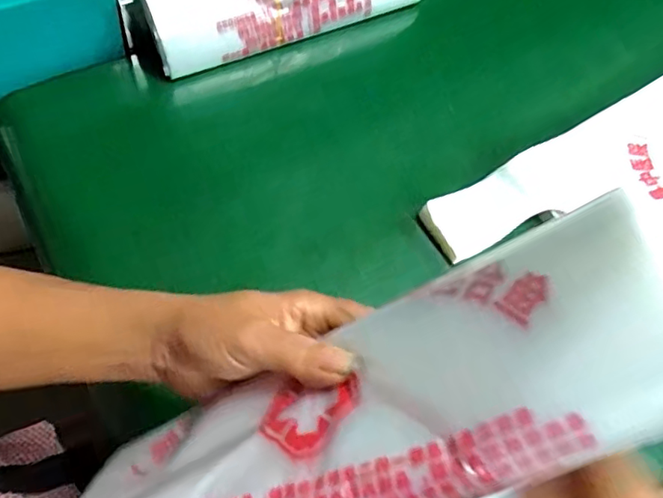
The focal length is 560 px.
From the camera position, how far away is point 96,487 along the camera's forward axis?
30.0 cm

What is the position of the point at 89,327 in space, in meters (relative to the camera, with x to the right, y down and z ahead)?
(-0.133, 0.043, 0.299)

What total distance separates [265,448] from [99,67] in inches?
17.50

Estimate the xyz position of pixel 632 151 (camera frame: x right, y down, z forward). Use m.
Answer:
(0.272, -0.089, 0.528)

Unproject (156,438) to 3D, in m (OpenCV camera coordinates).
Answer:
(-0.100, 0.107, 0.314)

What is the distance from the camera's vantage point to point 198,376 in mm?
300

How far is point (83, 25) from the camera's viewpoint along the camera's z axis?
501 millimetres

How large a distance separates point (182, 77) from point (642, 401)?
48.5cm

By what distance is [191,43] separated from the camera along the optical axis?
521mm

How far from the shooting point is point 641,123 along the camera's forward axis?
54.8 centimetres

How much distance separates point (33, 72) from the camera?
51.1cm

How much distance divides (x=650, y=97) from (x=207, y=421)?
1.729 feet

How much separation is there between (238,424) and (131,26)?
42.8 centimetres

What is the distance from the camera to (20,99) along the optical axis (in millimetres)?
522

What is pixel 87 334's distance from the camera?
0.299 m

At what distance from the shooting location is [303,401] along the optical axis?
26.0 centimetres

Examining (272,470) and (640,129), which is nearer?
(272,470)

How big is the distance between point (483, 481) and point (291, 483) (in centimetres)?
7.8

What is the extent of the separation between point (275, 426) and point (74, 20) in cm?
42.8

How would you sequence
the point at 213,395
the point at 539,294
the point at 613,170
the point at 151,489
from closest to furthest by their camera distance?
the point at 539,294 → the point at 151,489 → the point at 213,395 → the point at 613,170

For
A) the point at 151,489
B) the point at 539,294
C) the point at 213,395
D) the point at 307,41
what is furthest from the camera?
the point at 307,41

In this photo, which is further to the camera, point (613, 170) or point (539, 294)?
point (613, 170)

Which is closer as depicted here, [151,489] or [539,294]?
[539,294]
